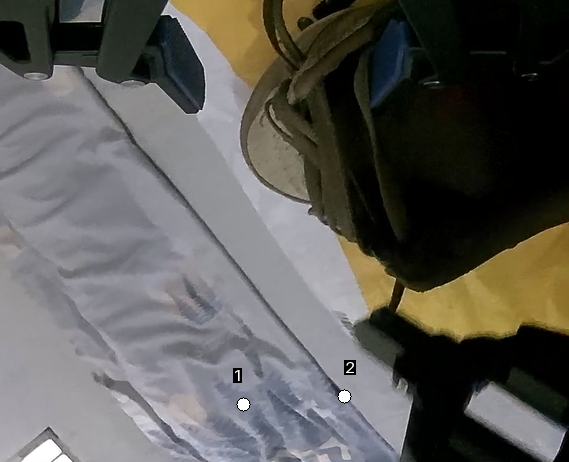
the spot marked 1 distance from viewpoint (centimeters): 77.1
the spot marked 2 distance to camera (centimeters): 57.8
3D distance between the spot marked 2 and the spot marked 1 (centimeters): 26.4
